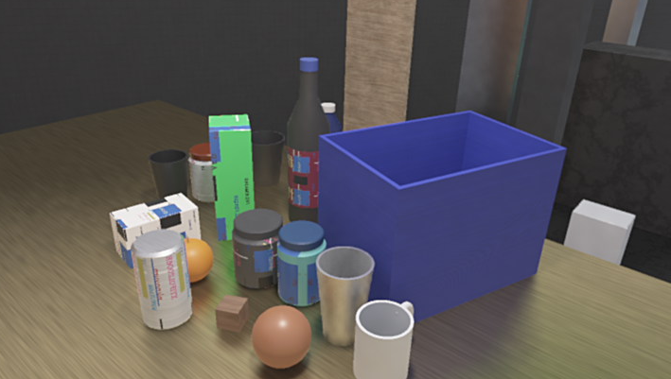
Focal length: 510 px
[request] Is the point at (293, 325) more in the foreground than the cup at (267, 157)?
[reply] Yes
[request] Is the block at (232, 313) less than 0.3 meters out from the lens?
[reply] No
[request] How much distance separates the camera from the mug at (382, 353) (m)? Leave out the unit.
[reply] 0.576
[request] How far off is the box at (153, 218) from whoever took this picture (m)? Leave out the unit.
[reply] 0.807
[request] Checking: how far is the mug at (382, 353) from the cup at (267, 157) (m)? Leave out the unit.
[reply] 0.570
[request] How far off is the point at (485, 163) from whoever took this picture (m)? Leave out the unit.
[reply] 0.868
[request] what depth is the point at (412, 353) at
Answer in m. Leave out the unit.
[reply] 0.658
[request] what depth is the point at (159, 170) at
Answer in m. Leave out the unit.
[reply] 0.920
